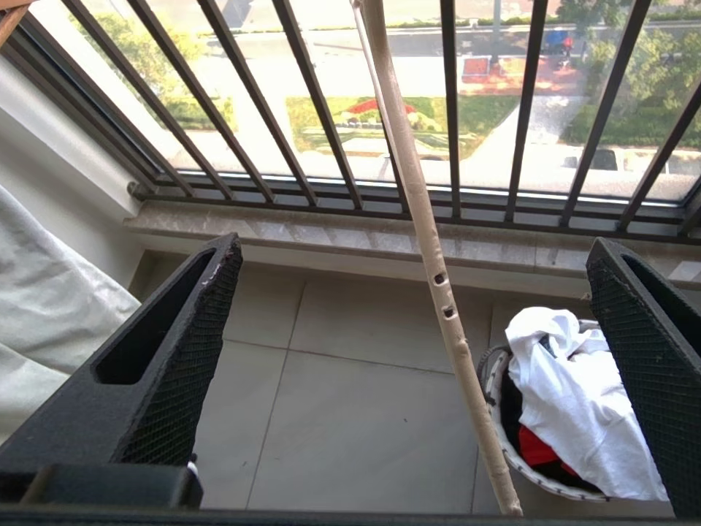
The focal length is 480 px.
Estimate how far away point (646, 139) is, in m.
0.902
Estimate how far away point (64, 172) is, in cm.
126.7
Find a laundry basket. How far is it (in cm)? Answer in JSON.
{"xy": [569, 492], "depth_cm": 92.0}
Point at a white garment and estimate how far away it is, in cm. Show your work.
Location: (579, 415)
Edge pixels: (534, 307), (608, 495)
Size in the image = √((608 − 534)² + (495 − 307)²) = 202 px
Real size ≈ 38.3 cm
Distance from the camera = focal length × real size ÷ size in the image = 480 × 38.3 ÷ 202 = 91.0 cm
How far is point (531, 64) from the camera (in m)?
0.756
